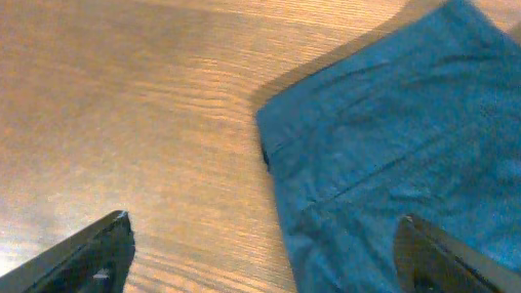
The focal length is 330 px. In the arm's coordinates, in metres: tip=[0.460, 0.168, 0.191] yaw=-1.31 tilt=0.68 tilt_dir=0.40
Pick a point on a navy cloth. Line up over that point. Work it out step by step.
Navy cloth: at (434, 129)
Where the gripper would land: (288, 205)
Offset right in the image ≈ 0.117 m
Offset up in the image ≈ 0.060 m
Image right, in the arm's axes = (cos(yaw), sin(yaw)) = (cos(-1.31), sin(-1.31)) = (0.258, -0.966)
Image up, in the arm's axes = (-sin(yaw), cos(yaw)) = (0.966, 0.258)
Move = offset right × image right + offset up × image up = 0.117 × (0.258, -0.966) + 0.060 × (0.966, 0.258) = (0.088, -0.098) m
Target = tip + move = (0.460, 0.168) + (0.088, -0.098) = (0.548, 0.070) m
Length of the move = √(0.088² + (-0.098)²) = 0.132 m
Lined up to begin with (within 0.02 m)? 0.132 ≥ 0.02, so no
